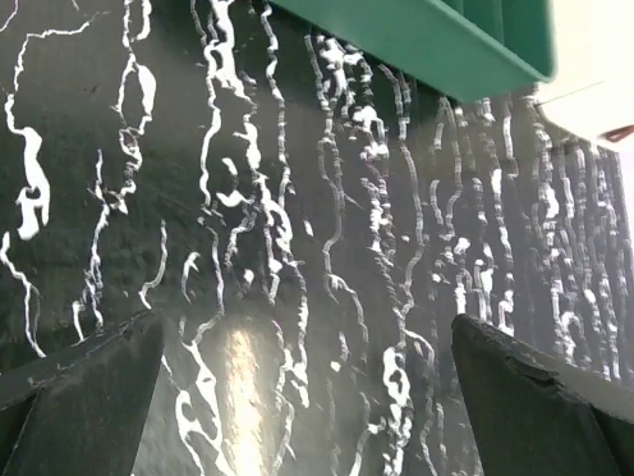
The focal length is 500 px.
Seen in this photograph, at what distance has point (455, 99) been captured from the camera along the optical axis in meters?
0.476

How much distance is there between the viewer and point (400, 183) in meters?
0.412

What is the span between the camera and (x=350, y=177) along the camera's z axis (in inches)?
14.78

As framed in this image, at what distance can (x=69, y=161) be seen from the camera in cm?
24.6

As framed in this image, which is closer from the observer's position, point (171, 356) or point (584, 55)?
point (171, 356)

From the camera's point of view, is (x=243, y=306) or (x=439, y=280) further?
(x=439, y=280)

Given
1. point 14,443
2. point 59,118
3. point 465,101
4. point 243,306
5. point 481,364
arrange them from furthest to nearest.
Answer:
point 465,101, point 243,306, point 59,118, point 481,364, point 14,443

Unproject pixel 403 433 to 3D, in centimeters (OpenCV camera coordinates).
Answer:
(6.5, 14.8, 37.1)

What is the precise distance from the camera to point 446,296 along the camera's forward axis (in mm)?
431

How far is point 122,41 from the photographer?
27.3 centimetres

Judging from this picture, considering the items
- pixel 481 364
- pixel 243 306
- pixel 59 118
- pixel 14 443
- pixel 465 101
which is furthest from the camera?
pixel 465 101

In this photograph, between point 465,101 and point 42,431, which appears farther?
point 465,101

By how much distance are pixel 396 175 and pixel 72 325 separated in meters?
0.270

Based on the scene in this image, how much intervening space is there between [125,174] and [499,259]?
371 millimetres

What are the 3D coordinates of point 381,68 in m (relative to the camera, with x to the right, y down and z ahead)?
(0.054, -0.141, 0.419)

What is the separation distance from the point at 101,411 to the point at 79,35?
22.4 cm

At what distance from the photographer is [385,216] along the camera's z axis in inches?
15.52

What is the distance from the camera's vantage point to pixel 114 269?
0.827ft

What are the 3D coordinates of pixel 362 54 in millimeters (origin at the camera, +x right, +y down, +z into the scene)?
(37, -148, 406)

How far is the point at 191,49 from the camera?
11.86 inches

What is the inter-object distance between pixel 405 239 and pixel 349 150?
87 mm

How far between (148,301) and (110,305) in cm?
2.0

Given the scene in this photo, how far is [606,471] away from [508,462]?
1.46 inches
